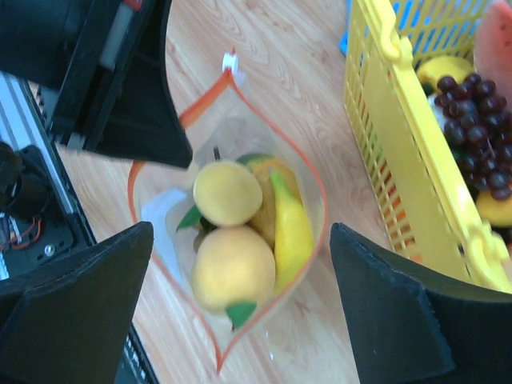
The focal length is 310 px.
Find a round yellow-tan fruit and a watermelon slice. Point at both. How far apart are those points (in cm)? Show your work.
Round yellow-tan fruit: pixel (234, 270), depth ≈ 25.7 cm
Watermelon slice: pixel (493, 36), depth ≈ 34.0 cm
Offset across the image ≈ 36.6 cm
Depth offset = 34.0 - 25.7 = 8.3 cm
Straight-line distance = √(offset across the image² + depth offset²) = √(36.6² + 8.3²) = 37.5 cm
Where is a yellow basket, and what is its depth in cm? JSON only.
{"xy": [436, 230], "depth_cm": 25.8}
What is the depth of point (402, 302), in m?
0.08
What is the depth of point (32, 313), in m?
0.07
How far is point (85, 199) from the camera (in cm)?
48.0
